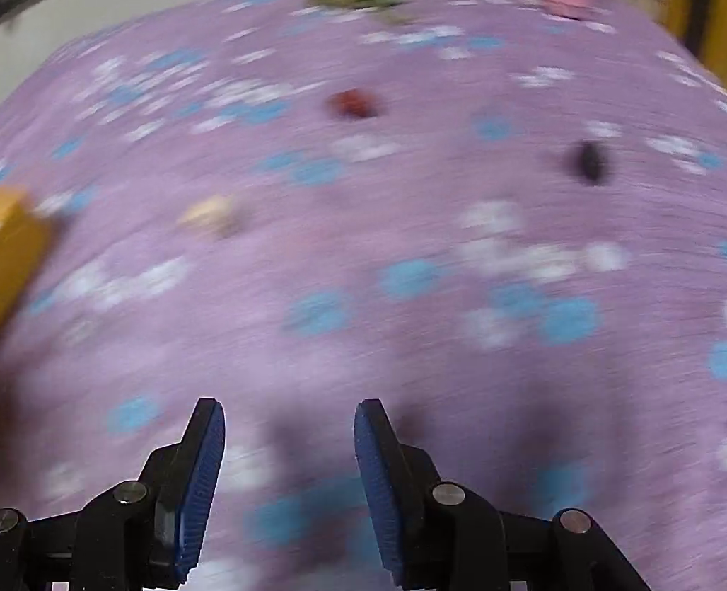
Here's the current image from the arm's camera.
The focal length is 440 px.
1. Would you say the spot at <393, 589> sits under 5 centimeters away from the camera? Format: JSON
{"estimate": false}
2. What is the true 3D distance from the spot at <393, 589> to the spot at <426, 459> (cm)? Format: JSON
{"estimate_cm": 6.2}
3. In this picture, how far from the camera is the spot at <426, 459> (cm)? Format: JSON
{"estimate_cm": 9.5}
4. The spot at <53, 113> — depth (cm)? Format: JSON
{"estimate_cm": 33.7}
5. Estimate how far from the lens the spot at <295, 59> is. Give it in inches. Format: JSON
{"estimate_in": 12.8}
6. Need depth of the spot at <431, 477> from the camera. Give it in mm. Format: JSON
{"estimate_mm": 89}
